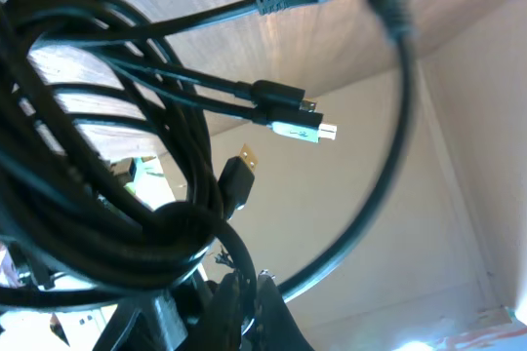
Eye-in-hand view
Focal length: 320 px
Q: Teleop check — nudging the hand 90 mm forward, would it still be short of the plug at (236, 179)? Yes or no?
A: No
